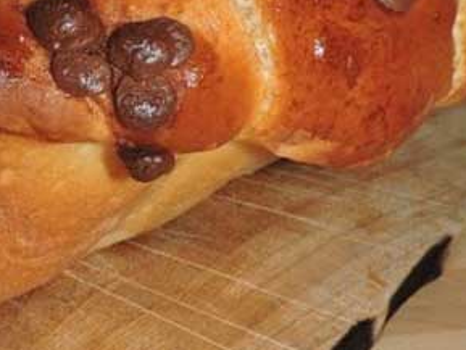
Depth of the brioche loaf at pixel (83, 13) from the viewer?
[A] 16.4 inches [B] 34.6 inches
A
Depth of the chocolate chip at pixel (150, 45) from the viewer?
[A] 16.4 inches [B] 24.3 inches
A
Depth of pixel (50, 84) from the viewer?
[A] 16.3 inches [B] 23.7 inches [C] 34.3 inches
A
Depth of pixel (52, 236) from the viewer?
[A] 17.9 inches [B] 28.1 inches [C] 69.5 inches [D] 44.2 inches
A
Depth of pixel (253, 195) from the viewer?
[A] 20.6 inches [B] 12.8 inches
A
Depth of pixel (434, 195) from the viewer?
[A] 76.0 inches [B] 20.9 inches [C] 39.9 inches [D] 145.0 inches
B
